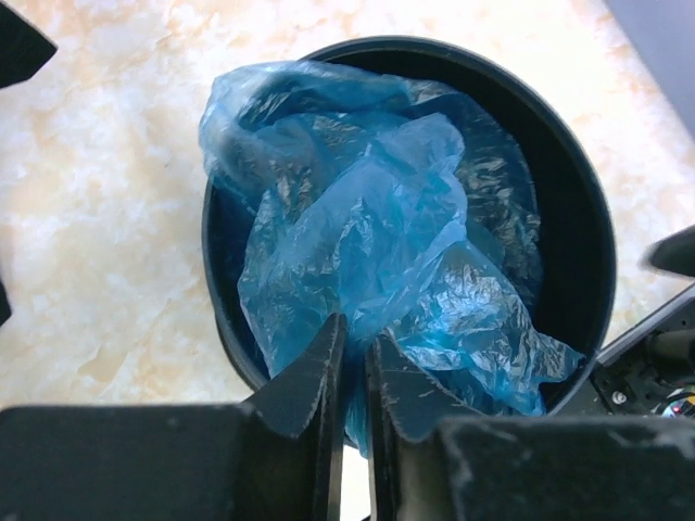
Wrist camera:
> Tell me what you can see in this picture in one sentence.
My dark gripper is pinching a crumpled, translucent blue plastic bag over a round black container on a pale, mottled beige surface.
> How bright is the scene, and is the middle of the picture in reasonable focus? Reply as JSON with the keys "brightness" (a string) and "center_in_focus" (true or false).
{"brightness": "bright", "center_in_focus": true}
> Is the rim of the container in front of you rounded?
Yes, its rim is rounded.
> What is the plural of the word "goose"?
Geese
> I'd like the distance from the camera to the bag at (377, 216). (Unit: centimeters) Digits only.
14.9
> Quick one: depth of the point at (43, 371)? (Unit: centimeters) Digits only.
41.5
